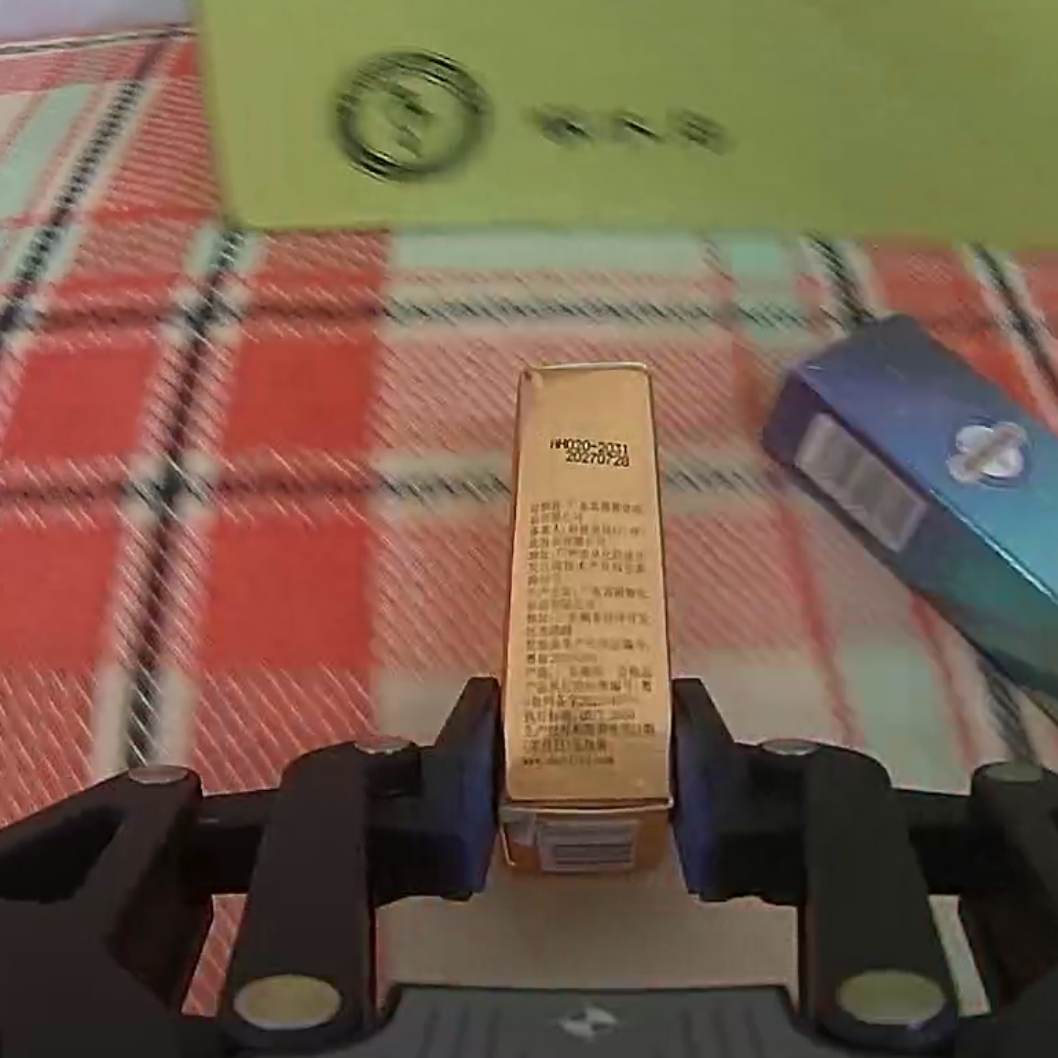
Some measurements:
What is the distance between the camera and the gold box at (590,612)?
Approximately 136mm.
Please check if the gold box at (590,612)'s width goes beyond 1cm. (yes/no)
yes
